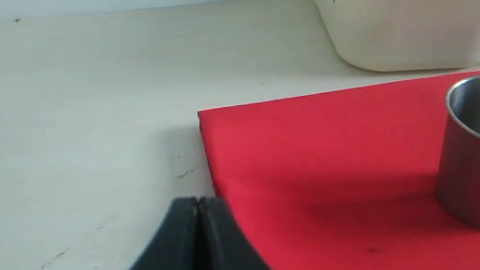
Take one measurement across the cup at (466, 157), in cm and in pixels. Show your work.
Actual size ≈ 9.3 cm
Edge pixels: (466, 79), (466, 222)
Apparent size = 222 - 79 = 143 px
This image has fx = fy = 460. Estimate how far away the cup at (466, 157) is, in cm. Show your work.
Distance = focal length · actual size / apparent size = 460 · 9.3 / 143 = 29.9 cm
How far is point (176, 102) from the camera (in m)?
0.465
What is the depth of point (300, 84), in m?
0.474
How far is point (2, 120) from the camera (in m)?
0.467
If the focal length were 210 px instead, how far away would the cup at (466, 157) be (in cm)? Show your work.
Distance = focal length · actual size / apparent size = 210 · 9.3 / 143 = 13.7 cm
